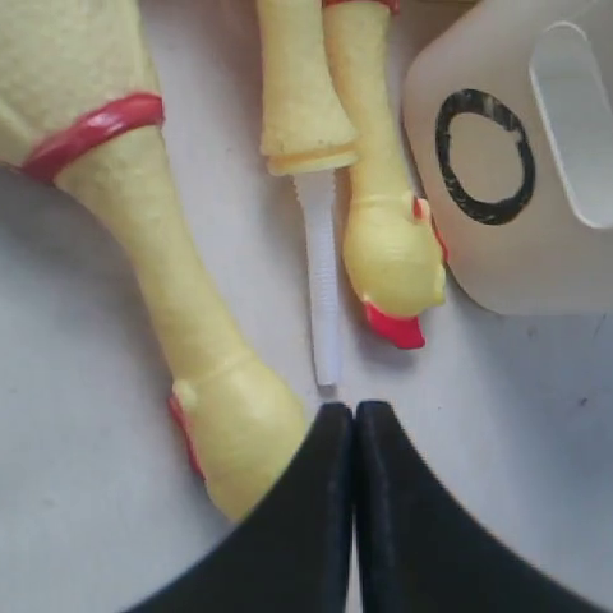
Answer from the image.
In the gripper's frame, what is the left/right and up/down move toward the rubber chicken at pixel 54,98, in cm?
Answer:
8.6 cm left and 5.7 cm up, roughly.
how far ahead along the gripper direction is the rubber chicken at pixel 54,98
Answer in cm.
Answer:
Around 9.2 cm to go.
